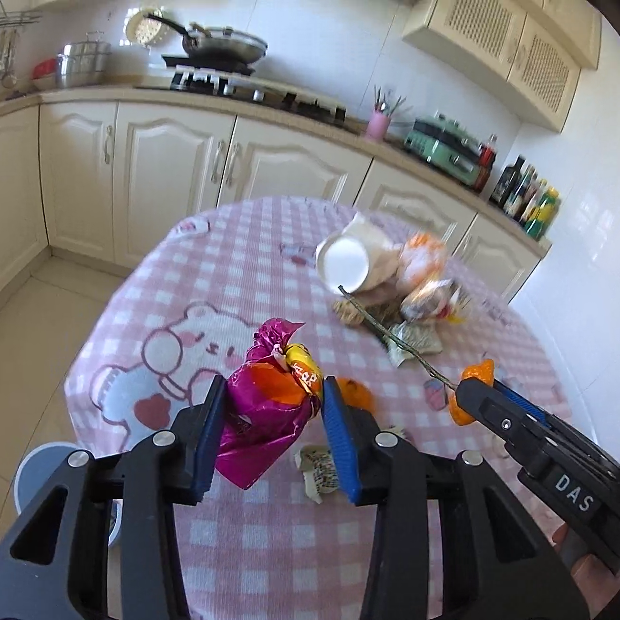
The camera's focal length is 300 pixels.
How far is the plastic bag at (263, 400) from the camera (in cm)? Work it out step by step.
True span ≈ 3.6 cm
Endpoints: (227, 379), (304, 425)
Span in pixels = √((304 − 227)² + (425 − 379)²) = 90 px
Distance = focal length × true span / span in pixels = 300 × 3.6 / 90 = 12.0 cm
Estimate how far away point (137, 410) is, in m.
0.137
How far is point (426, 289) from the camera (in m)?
0.217
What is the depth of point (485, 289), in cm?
39.7
